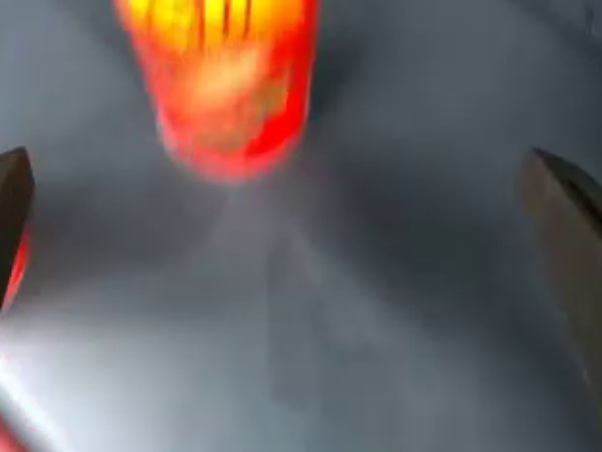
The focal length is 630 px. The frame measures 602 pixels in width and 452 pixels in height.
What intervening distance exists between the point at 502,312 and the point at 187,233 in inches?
5.20

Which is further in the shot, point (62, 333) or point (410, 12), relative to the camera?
point (410, 12)

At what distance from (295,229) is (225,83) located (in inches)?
3.47

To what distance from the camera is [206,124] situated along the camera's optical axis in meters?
0.22

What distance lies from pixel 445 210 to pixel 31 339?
0.18 meters

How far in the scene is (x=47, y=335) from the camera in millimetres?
245

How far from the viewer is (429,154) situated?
28.5 centimetres

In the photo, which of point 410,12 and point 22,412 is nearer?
point 22,412

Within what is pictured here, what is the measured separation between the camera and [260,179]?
27.4 centimetres

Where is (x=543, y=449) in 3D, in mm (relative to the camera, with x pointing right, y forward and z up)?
(89, 252, -83)

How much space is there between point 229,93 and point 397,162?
0.336ft

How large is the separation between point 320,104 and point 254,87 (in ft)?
0.28

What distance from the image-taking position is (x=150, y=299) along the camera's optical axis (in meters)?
0.25

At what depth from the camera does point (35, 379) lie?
0.788ft

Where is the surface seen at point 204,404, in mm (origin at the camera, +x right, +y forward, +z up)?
(-38, 244, -69)

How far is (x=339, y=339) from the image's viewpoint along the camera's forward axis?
0.843ft

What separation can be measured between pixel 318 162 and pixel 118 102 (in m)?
0.10

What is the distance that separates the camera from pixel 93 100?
0.28 metres

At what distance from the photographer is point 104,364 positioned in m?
0.24

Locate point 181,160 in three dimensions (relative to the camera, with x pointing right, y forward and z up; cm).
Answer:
(-5.4, 27.3, 2.9)
